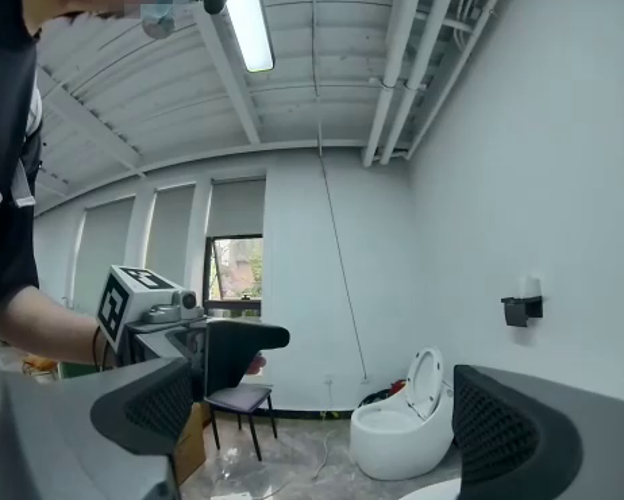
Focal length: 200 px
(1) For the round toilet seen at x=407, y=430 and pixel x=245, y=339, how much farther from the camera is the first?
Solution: Roughly 0.59 m.
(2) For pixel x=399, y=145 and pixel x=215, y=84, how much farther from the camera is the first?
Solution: Roughly 0.49 m.
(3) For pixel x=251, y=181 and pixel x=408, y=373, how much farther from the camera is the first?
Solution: Roughly 1.22 m.
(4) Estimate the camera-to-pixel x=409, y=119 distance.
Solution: Roughly 1.89 m.
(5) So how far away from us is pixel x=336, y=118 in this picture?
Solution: Roughly 1.96 m.
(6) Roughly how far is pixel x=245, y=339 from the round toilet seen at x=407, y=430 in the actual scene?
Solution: Roughly 1.20 m.
